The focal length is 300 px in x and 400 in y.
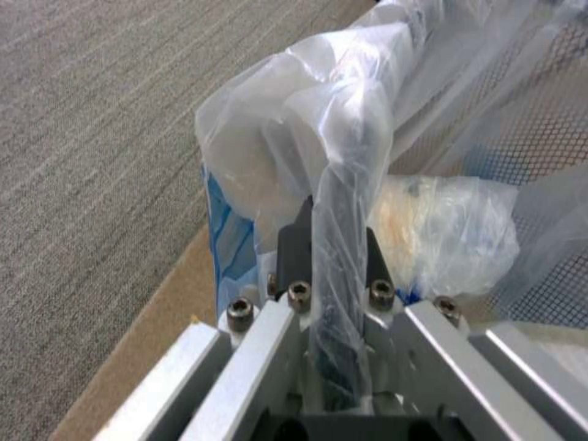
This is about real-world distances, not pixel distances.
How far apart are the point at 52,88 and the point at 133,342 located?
43.0 centimetres

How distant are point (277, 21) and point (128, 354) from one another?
744mm

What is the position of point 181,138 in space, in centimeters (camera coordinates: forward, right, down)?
(59.6, -22.4, -12.7)

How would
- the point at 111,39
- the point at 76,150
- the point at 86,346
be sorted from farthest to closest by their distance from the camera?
the point at 111,39
the point at 76,150
the point at 86,346

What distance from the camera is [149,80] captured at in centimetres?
64.0

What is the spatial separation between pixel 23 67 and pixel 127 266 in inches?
15.77

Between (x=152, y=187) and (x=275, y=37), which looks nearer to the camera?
(x=152, y=187)

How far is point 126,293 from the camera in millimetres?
457

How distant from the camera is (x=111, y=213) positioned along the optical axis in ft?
1.65

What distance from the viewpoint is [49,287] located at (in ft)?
1.42

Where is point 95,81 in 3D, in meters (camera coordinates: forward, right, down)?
(0.605, -0.406, -0.219)

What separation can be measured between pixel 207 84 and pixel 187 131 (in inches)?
4.79

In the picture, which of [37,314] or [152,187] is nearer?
[37,314]

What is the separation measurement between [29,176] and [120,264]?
201 millimetres

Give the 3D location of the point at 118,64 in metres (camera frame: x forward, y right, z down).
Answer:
(0.639, -0.379, -0.258)

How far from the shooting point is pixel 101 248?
475 mm

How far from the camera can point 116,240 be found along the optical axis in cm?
48.5

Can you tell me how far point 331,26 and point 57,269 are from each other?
0.79 meters

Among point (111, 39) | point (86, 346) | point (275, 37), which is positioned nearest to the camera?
point (86, 346)

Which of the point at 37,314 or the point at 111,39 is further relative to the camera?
the point at 111,39

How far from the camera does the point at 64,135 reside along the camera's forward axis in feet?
1.77

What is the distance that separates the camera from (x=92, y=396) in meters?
0.39

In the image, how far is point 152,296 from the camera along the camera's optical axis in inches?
18.30
